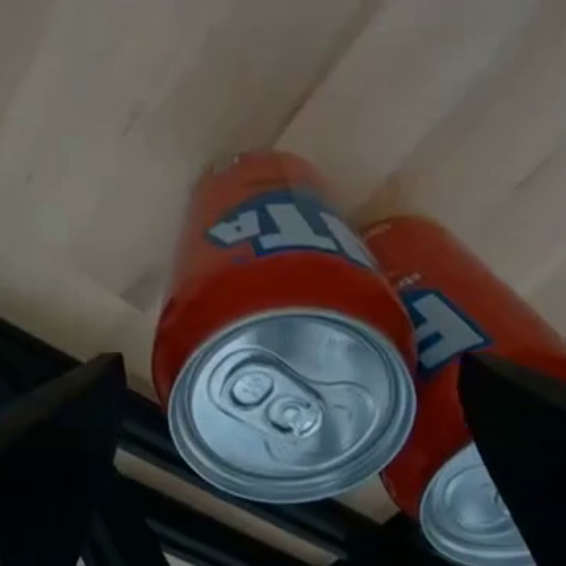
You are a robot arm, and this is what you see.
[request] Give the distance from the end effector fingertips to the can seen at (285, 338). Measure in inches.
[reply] 0.4 inches
